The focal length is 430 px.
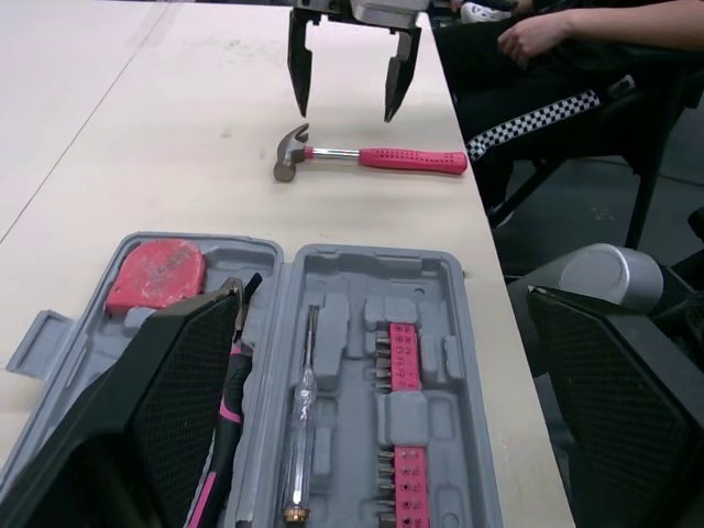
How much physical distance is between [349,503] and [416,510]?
34 millimetres

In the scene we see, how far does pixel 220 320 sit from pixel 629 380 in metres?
0.074

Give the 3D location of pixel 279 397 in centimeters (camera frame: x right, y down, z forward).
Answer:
(-4.1, 7.6, 24.0)

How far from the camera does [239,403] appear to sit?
24.1 cm

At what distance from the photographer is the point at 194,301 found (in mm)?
88

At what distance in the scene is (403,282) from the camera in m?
0.312

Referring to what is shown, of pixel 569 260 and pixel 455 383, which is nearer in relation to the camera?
pixel 455 383

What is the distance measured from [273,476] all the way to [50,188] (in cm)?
33.3

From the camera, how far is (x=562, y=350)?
0.088m

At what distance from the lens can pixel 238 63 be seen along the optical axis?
53.8 centimetres

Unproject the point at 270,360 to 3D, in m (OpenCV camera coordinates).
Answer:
(-0.049, 0.058, 0.256)

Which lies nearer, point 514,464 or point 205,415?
point 205,415

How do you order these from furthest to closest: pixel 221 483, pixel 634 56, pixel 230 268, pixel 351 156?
pixel 634 56 > pixel 351 156 > pixel 230 268 > pixel 221 483

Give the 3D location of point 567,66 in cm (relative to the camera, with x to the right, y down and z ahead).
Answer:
(42.7, -39.1, 86.4)

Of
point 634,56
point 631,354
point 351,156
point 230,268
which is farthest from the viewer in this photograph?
point 634,56

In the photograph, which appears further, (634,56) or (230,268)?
(634,56)

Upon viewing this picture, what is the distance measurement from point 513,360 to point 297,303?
0.501ft

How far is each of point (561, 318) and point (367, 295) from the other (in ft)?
0.697

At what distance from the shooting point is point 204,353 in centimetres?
7.9

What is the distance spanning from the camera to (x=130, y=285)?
28.3 cm

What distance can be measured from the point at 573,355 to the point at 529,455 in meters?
0.208

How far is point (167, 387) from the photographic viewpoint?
0.065 m

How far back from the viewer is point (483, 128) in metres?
0.919
